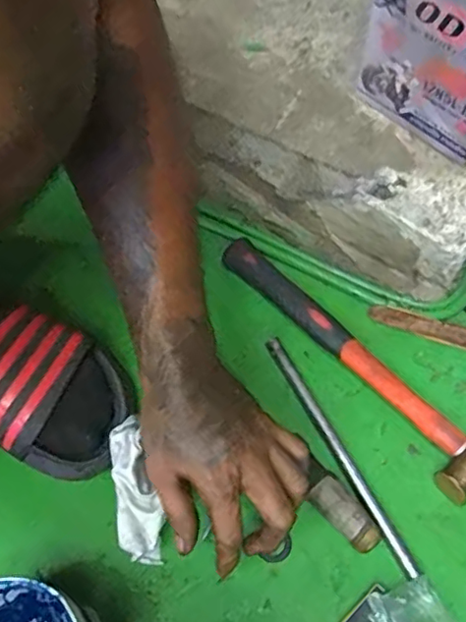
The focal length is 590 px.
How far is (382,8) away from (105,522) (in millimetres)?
459

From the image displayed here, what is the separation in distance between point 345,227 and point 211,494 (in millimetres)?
301

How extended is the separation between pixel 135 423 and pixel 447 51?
37.2cm

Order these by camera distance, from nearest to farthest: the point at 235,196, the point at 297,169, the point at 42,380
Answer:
the point at 42,380 < the point at 297,169 < the point at 235,196

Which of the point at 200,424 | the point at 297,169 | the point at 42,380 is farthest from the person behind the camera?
the point at 297,169

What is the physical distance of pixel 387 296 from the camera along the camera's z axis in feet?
1.88

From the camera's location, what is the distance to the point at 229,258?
1.932 ft

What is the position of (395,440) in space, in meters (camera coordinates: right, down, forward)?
(0.143, 0.115, 0.506)

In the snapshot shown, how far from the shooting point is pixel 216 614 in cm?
44.0

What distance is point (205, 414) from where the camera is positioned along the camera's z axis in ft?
1.29

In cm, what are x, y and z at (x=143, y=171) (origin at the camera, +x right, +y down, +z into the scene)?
(-5.5, -8.5, 37.7)

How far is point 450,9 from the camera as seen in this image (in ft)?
1.42

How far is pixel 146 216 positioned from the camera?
15.01 inches

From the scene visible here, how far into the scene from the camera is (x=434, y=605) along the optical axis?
1.378ft

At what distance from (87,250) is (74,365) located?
142 mm

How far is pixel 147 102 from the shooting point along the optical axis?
36.8 cm

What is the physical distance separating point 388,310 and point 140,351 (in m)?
0.27

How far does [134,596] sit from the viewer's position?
44.3 centimetres

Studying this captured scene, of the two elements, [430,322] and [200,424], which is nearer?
[200,424]

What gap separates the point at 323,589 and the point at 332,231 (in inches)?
12.86

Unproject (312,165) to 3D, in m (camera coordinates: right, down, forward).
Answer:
(0.071, -0.127, 0.533)

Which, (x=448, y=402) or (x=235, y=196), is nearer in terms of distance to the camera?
(x=448, y=402)

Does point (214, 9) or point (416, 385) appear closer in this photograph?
point (416, 385)
